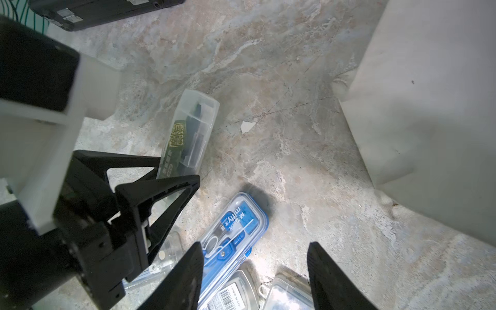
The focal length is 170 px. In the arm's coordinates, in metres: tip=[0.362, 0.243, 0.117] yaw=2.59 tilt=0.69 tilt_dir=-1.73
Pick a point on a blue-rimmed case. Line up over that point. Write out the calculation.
Blue-rimmed case: at (230, 238)
Spot straight below the gripper: (281, 217)
Offset right in the picture: about -0.055 m
Offset up in the picture: about -0.022 m
Picture right, in the arm's axes = (cos(yaw), sin(yaw)) = (cos(2.59), sin(2.59)) = (-0.852, 0.524)
Picture up, in the arm's axes = (-sin(yaw), cos(yaw)) = (-0.524, -0.852)
Move = offset right * picture right + offset up * picture up = -0.055 * (-0.852, 0.524) + (-0.022) * (-0.524, -0.852) = (0.058, -0.010) m
Goal = tip + move = (0.362, 0.243) + (0.058, -0.010) = (0.420, 0.233) m
Distance to move = sqrt(0.058^2 + (-0.010)^2) = 0.059 m
Already lined up (within 0.02 m)? 0.059 >= 0.02, so no
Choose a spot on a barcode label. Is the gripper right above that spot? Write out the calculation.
Barcode label: at (230, 298)
Spot straight below the gripper: (281, 217)
Offset right in the picture: about -0.061 m
Offset up in the picture: about -0.087 m
Picture right, in the arm's axes = (cos(yaw), sin(yaw)) = (cos(2.59), sin(2.59)) = (-0.852, 0.524)
Picture up, in the arm's axes = (-sin(yaw), cos(yaw)) = (-0.524, -0.852)
Move = offset right * picture right + offset up * picture up = -0.061 * (-0.852, 0.524) + (-0.087) * (-0.524, -0.852) = (0.098, 0.042) m
Goal = tip + move = (0.362, 0.243) + (0.098, 0.042) = (0.460, 0.285) m
Distance to move = sqrt(0.098^2 + 0.042^2) = 0.107 m
Lined up (within 0.02 m)? 0.107 >= 0.02, so no
